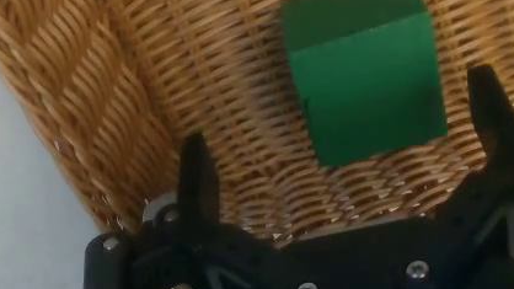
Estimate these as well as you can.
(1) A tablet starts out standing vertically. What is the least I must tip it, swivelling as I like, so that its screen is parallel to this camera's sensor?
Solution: 62°
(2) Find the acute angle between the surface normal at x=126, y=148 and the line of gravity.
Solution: 72°
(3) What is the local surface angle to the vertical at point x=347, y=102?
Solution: 87°
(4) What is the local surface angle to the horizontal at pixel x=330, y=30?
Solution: 89°
